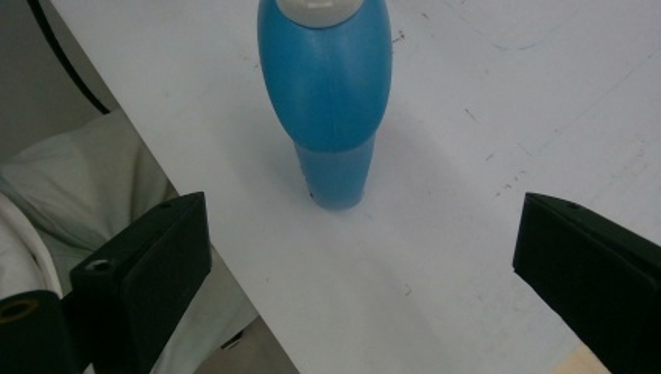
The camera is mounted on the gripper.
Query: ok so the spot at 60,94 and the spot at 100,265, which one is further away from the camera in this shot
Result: spot at 60,94
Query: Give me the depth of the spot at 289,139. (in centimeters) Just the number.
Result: 29.1
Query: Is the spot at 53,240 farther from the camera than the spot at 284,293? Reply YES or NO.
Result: YES.
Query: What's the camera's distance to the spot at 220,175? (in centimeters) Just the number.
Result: 28.7
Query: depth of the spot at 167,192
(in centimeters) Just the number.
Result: 48.5
